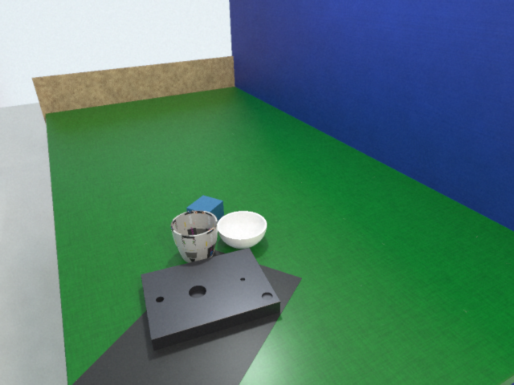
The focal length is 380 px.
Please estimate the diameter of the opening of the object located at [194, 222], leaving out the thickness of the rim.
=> 8.7 cm
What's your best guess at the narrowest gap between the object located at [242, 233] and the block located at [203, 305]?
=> 1.2 cm
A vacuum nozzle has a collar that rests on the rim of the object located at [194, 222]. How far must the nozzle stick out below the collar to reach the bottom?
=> 7.8 cm
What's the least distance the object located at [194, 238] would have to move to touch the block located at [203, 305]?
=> 1.3 cm
